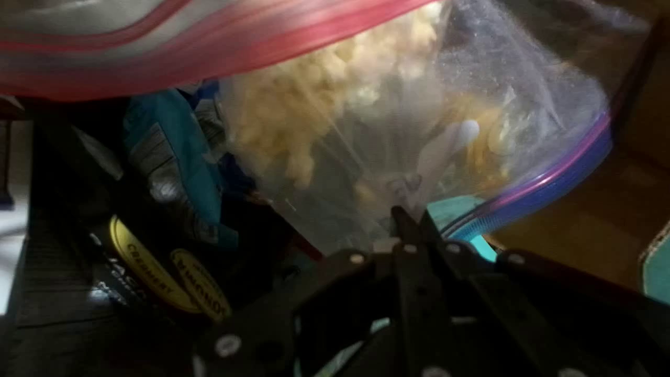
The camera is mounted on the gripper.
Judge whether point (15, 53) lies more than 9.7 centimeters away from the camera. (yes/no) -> yes
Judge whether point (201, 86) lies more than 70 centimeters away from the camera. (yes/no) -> no
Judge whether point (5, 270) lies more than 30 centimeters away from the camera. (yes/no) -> no
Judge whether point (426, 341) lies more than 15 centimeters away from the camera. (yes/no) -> no
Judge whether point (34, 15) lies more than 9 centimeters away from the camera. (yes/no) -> yes
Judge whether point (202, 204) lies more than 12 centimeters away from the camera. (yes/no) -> yes
